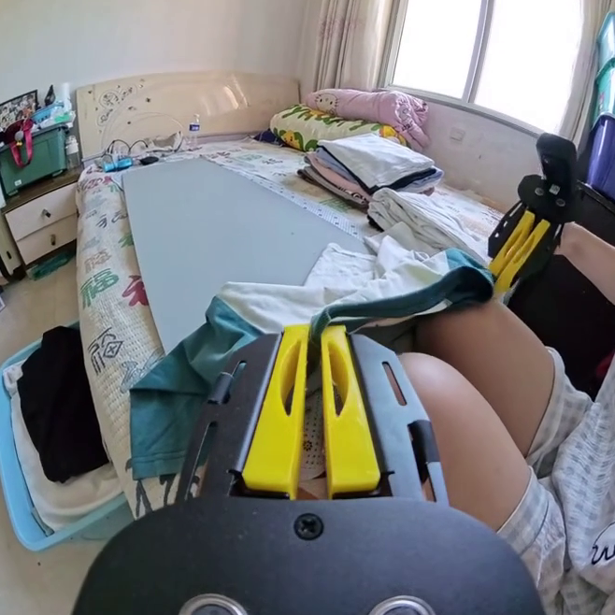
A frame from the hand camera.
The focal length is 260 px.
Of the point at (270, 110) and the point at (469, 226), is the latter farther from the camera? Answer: no
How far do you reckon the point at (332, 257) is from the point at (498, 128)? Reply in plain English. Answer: The segment joining the point at (332, 257) and the point at (498, 128) has a length of 1.727 m.
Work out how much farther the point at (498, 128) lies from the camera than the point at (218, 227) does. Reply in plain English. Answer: The range offset of the point at (498, 128) beyond the point at (218, 227) is 0.598 m.
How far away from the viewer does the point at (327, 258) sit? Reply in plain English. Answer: In this image, the depth of the point at (327, 258) is roughly 0.489 m.
